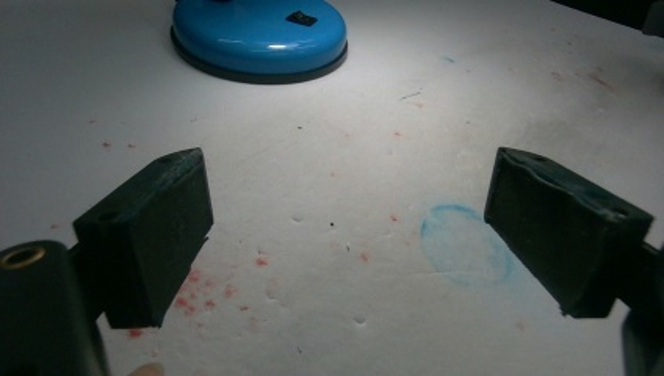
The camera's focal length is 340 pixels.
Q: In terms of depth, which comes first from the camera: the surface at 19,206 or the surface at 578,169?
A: The surface at 19,206
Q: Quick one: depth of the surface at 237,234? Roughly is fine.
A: 0.16m
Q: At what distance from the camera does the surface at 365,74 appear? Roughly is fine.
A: 0.27m
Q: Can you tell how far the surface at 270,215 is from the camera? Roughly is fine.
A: 0.17m
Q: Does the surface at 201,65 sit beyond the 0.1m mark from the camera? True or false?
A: True
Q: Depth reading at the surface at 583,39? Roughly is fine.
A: 0.40m
